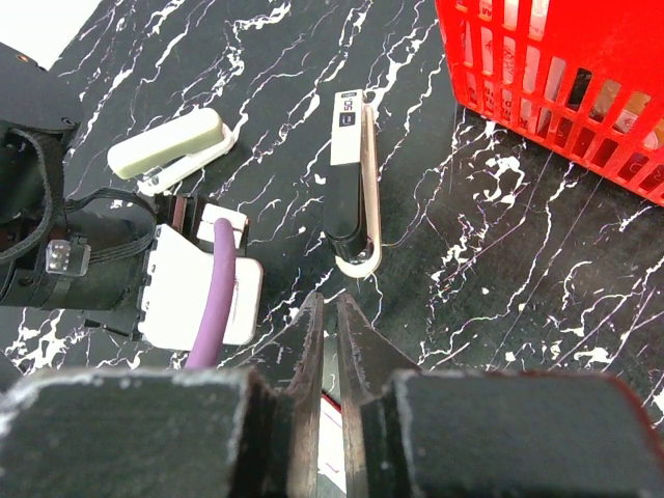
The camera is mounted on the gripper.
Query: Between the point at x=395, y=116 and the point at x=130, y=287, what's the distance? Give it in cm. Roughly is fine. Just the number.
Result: 25
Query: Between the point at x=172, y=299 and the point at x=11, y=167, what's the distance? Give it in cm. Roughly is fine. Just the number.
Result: 9
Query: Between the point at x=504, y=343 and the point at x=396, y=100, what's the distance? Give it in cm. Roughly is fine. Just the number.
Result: 22
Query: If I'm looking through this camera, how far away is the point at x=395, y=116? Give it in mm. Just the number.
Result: 355
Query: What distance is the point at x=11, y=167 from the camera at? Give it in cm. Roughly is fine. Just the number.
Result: 16
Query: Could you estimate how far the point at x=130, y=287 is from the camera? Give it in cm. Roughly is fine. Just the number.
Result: 23
